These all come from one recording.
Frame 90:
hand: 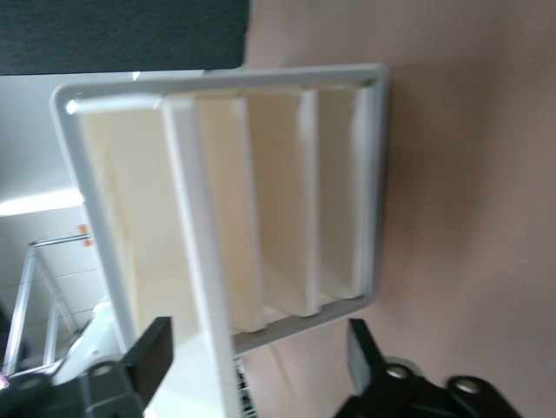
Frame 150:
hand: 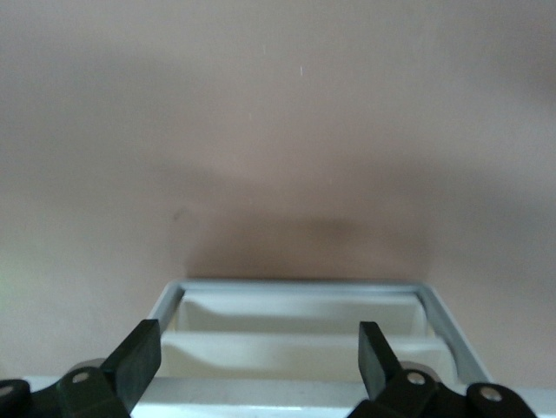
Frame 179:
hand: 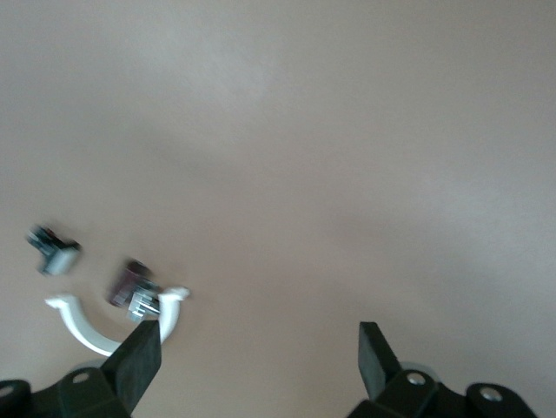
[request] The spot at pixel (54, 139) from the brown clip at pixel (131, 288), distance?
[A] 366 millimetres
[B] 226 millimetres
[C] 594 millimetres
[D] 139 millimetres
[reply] [B]
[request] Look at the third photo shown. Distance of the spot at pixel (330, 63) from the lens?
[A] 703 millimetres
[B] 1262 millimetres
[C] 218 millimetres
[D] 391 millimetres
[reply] [D]
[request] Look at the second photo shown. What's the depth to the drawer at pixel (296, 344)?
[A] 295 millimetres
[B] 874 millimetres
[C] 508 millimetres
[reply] [A]
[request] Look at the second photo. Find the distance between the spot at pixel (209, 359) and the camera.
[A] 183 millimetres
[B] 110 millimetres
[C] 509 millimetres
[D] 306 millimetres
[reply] [D]
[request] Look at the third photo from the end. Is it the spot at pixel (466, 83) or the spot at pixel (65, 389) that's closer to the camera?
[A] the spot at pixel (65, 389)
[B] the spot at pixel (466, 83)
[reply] [A]
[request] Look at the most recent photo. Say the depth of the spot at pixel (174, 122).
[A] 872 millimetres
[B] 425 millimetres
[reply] [B]
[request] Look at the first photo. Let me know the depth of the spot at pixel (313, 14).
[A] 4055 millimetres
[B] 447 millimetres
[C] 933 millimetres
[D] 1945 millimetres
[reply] [B]
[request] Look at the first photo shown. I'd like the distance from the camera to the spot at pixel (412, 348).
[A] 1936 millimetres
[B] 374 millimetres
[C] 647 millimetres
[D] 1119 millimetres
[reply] [B]
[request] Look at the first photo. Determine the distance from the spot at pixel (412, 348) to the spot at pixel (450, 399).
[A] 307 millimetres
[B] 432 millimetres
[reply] [A]
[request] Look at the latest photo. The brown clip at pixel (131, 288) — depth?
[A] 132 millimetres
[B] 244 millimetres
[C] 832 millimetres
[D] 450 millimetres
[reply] [D]
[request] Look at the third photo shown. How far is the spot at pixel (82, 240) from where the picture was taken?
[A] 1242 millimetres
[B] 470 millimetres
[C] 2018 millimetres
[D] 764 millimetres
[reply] [B]
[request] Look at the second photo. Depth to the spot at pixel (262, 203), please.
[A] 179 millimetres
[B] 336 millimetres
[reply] [B]
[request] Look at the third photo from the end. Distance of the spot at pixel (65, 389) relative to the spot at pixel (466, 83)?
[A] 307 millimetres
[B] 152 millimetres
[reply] [A]
